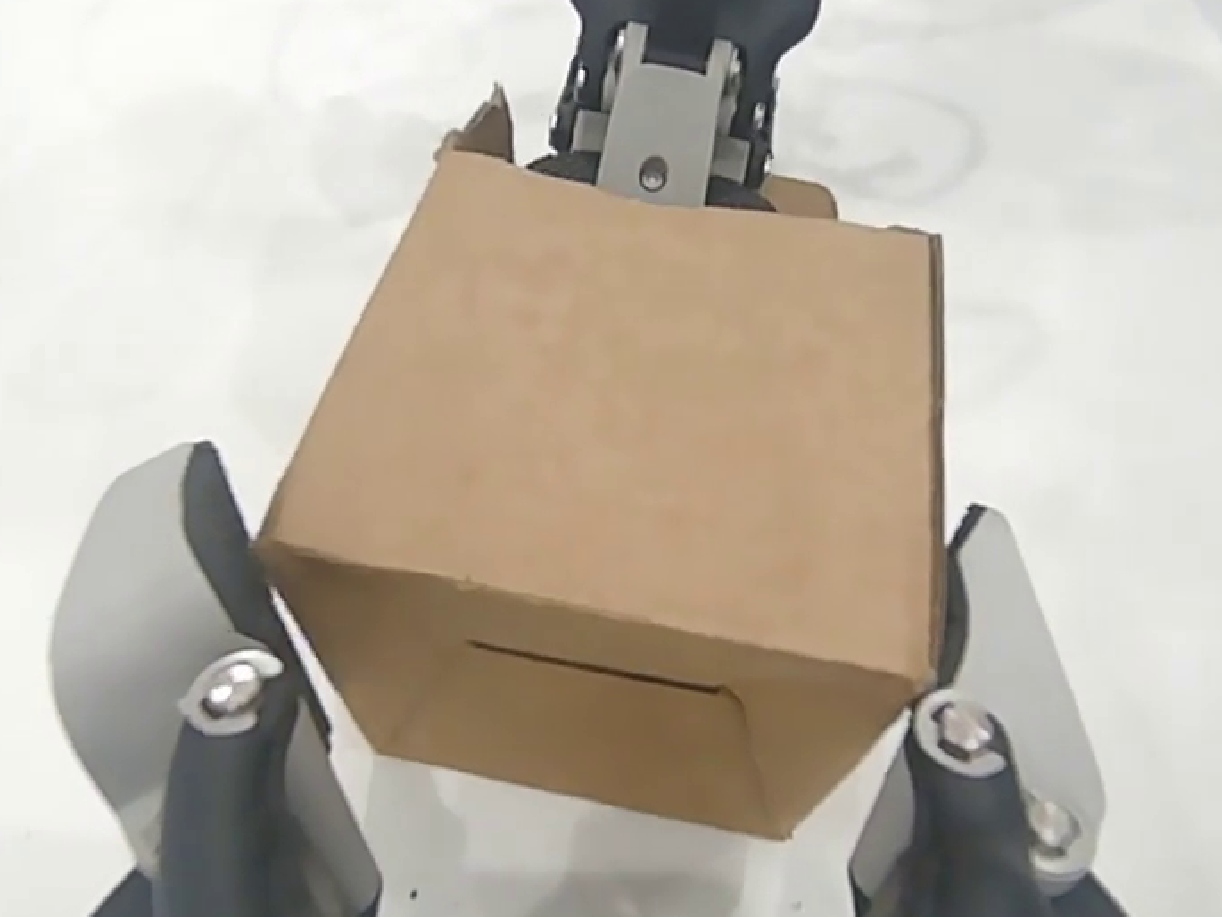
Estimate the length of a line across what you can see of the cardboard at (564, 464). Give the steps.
Actual size ≈ 7.5 cm
Opposite edges: (316, 412), (939, 543)
Size in the image = sqrt((939 - 316)^2 + (543 - 412)^2) = 637 px
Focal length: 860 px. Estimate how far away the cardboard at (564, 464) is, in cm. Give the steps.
Depth = focal length * actual size / size in the image = 860 * 7.5 / 637 = 10.1 cm
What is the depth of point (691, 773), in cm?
13.3
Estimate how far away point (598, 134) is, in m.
0.166
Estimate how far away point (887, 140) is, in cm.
28.5
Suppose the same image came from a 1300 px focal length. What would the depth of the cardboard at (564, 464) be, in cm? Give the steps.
Depth = focal length * actual size / size in the image = 1300 * 7.5 / 637 = 15.3 cm
